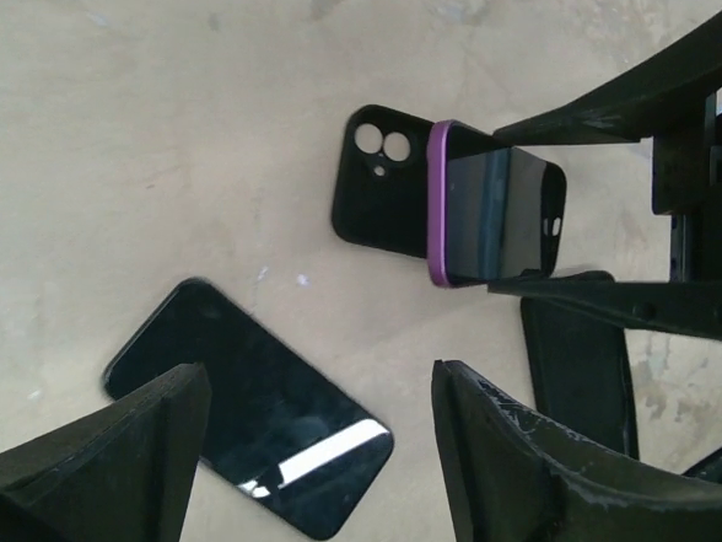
How far is the purple phone located at (490, 218) from where the fingertips are (cm)? Tell me briefly.
Approximately 12.6 cm.
Operator question: is the black phone located at (251, 408) on the right of the gripper? Reply YES or NO.
NO
Determine if the end effector, advanced 20 cm along its pointing direction, would still be short of the black case located at (380, 187). Reply YES or NO.
NO
